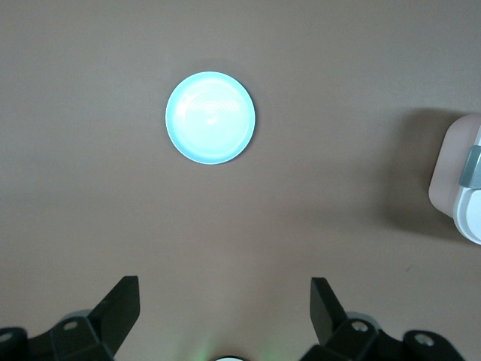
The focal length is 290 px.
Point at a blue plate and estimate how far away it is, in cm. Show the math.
Position in the image: (209, 112)
Edge pixels: (210, 71), (210, 164)
Size in the image = 164 - 71 = 93 px
True size ≈ 18.6 cm
Depth = focal length · true size / size in the image = 290 · 18.6 / 93 = 58.0 cm
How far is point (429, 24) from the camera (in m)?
0.54
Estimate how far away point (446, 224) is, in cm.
61.0
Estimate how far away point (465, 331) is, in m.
0.65
